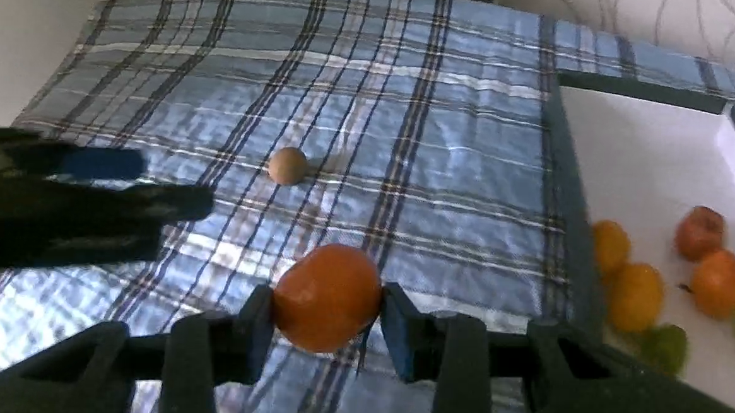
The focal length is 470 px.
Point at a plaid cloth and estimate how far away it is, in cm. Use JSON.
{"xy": [412, 99], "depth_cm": 37.0}
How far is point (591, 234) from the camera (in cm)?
20.3
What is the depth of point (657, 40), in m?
0.496
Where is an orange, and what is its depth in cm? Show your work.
Location: (325, 298)
Opposite edges: (284, 334), (371, 260)
Size in pixels = √((371 - 284)² + (334 - 260)²) = 114 px
Physical size ≈ 3.4 cm
Distance = focal length · physical size / size in pixels = 470 · 3.4 / 114 = 14.0 cm
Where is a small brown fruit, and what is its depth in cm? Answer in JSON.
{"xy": [700, 232], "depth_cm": 20.5}
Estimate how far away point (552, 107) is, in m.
0.321
